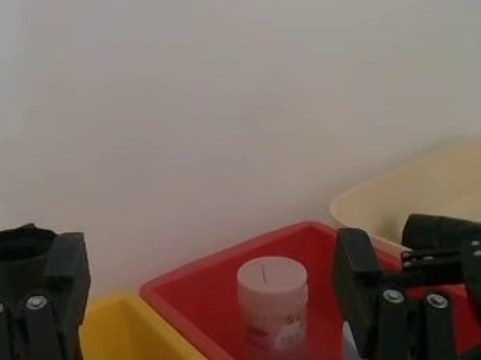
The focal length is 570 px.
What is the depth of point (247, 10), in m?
0.47
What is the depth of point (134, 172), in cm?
45.5
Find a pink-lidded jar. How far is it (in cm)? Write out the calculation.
Pixel: (272, 280)
Endpoints: (241, 313), (305, 313)
Apparent size = 305 - 241 = 64 px
Real size ≈ 4.7 cm
Distance from the camera = focal length · real size / apparent size = 570 · 4.7 / 64 = 41.9 cm
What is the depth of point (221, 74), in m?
0.48
